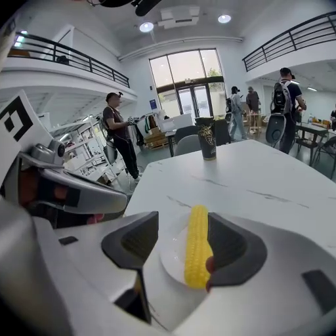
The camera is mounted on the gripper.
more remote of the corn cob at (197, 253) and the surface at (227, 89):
surface at (227, 89)
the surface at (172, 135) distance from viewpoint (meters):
1.5
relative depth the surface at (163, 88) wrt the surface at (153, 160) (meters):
0.9
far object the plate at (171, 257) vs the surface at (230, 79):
surface at (230, 79)
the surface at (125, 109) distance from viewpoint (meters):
4.6
